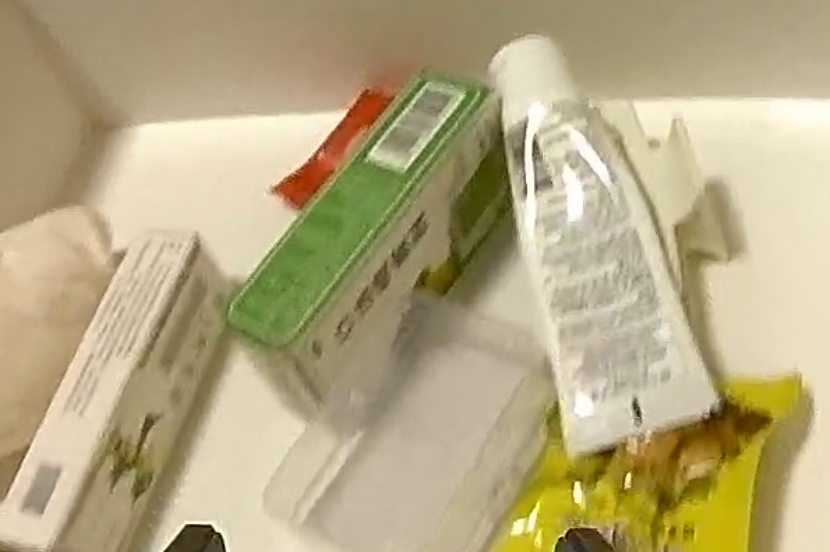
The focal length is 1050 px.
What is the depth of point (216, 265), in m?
0.376
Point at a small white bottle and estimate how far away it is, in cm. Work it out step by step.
Location: (618, 333)
Endpoints: (525, 256), (653, 214)
Span in the image = sqrt((653 - 525)**2 + (256 - 214)**2) = 135 px
Actual span ~ 4.2 cm
Depth = focal length * actual span / span in the image = 1050 * 4.2 / 135 = 32.7 cm
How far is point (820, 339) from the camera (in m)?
0.317
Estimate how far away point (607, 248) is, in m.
0.317
